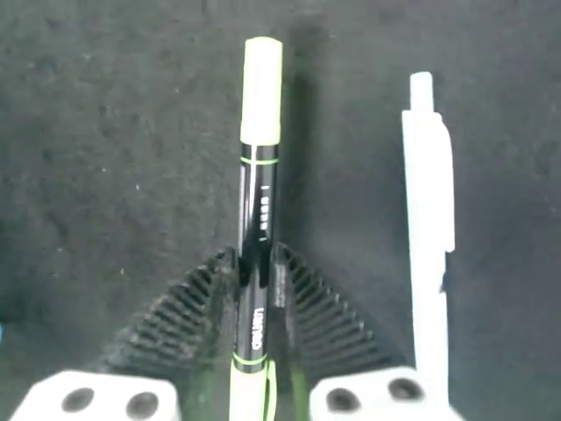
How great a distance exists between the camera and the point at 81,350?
155 mm

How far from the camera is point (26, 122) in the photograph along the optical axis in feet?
0.416

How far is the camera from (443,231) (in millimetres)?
133

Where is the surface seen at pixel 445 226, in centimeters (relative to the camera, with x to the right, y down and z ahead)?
(5.3, 0.5, 13.3)

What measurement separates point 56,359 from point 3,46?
0.115 m

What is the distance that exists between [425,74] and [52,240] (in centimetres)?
13.6

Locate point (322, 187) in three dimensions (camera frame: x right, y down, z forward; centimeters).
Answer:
(1.2, -0.8, 13.1)

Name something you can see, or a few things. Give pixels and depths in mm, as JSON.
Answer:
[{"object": "green pen", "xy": [260, 104], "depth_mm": 109}]

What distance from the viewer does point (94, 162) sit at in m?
0.131

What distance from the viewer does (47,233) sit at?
13.9 cm

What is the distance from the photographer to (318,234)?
0.136 meters

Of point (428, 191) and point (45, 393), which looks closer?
point (45, 393)

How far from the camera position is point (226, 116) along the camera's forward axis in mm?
125

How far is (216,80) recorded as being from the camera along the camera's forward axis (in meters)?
0.121

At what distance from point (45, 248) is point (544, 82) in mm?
173

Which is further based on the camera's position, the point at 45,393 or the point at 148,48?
the point at 148,48
